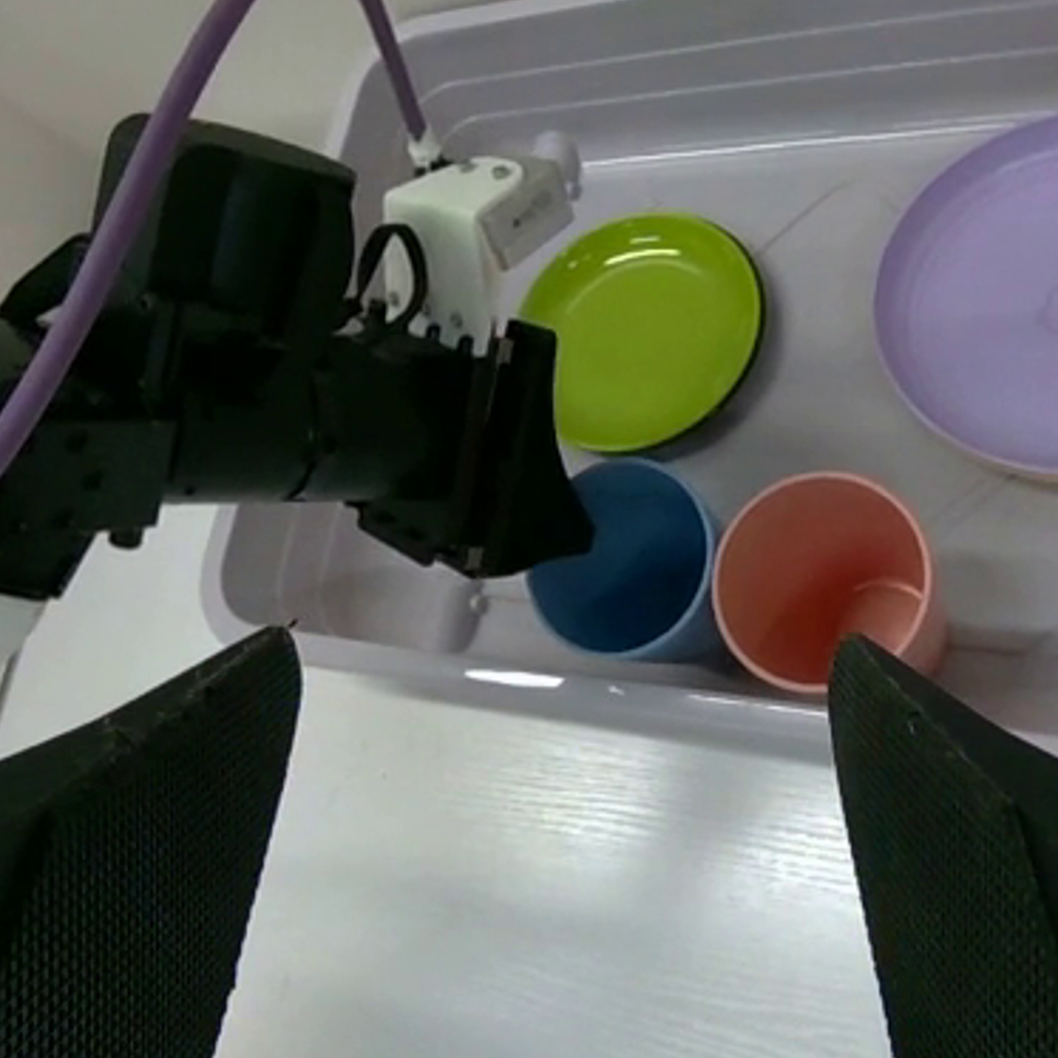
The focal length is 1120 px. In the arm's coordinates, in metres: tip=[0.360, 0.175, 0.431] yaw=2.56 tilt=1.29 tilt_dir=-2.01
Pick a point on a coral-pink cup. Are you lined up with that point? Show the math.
Coral-pink cup: at (821, 560)
Spot straight below the gripper: (989, 871)
Error right in the image ≈ -0.050 m
Error up in the image ≈ 0.130 m
Image right, in the arm's axes = (cos(yaw), sin(yaw)) = (cos(2.56), sin(2.56)) = (-0.836, 0.549)
Image up, in the arm's axes = (-sin(yaw), cos(yaw)) = (-0.549, -0.836)
Move = error right × image right + error up × image up = -0.050 × (-0.836, 0.549) + 0.130 × (-0.549, -0.836) = (-0.030, -0.136) m
Goal = tip + move = (0.360, 0.175) + (-0.030, -0.136) = (0.330, 0.039) m
Length of the move = √((-0.030)² + (-0.136)²) = 0.139 m
Lined up (within 0.02 m)? 0.139 ≥ 0.02, so no
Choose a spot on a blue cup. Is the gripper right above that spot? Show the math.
Blue cup: at (631, 602)
Spot straight below the gripper: (989, 871)
Error right in the image ≈ -0.138 m
Error up in the image ≈ 0.119 m
Image right, in the arm's axes = (cos(yaw), sin(yaw)) = (cos(2.56), sin(2.56)) = (-0.836, 0.549)
Image up, in the arm's axes = (-sin(yaw), cos(yaw)) = (-0.549, -0.836)
Move = error right × image right + error up × image up = -0.138 × (-0.836, 0.549) + 0.119 × (-0.549, -0.836) = (0.050, -0.175) m
Goal = tip + move = (0.360, 0.175) + (0.050, -0.175) = (0.410, 0.000) m
Length of the move = √(0.050² + (-0.175)²) = 0.182 m
Lined up (within 0.02 m)? 0.182 ≥ 0.02, so no
